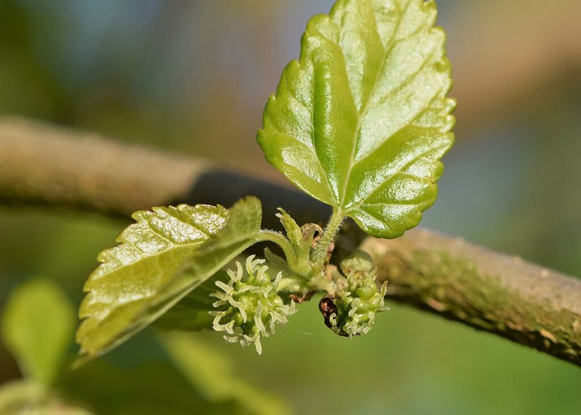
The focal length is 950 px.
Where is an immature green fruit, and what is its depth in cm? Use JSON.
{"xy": [250, 305], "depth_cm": 10.2}
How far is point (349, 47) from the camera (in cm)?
11.4
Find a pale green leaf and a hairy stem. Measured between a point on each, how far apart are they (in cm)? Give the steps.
Pale green leaf: at (161, 268), depth ≈ 10.2 cm
Hairy stem: at (328, 235), depth ≈ 10.8 cm
Offset across the image ≈ 1.9 cm
Depth offset = 10.8 - 10.2 = 0.6 cm
Distance = sqrt(offset across the image^2 + depth offset^2) = sqrt(1.9^2 + 0.6^2) = 2.0 cm
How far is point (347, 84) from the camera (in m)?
0.114
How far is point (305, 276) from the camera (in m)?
0.108
